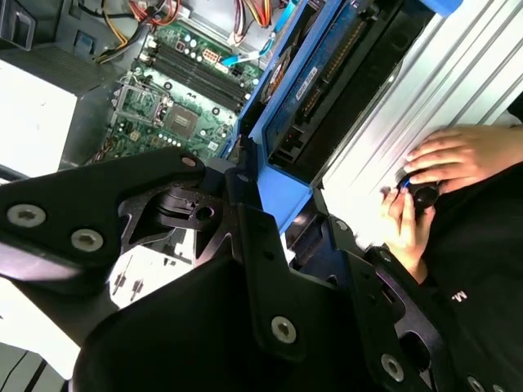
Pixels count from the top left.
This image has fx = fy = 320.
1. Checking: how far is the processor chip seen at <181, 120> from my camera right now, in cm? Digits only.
47.8
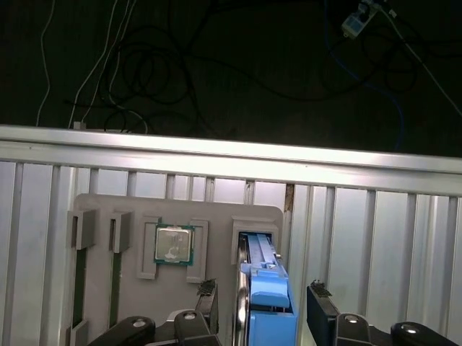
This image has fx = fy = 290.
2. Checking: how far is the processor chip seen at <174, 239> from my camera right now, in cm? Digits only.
26.5
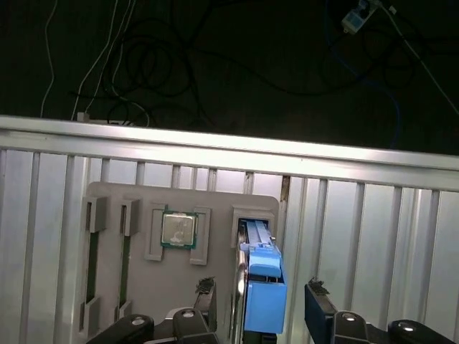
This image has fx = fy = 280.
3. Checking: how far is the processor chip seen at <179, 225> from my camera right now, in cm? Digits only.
28.9
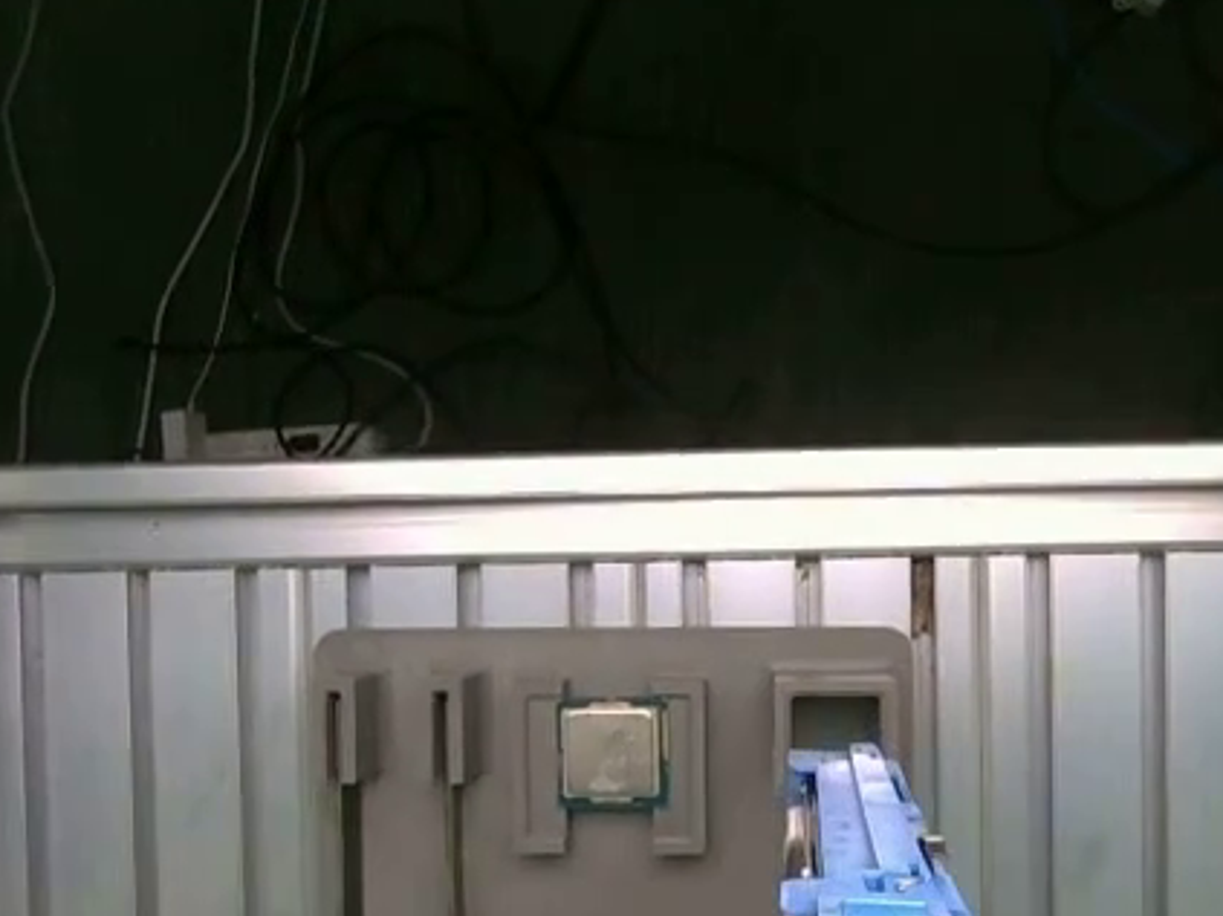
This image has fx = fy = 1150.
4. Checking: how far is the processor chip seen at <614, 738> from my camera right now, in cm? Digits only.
38.1
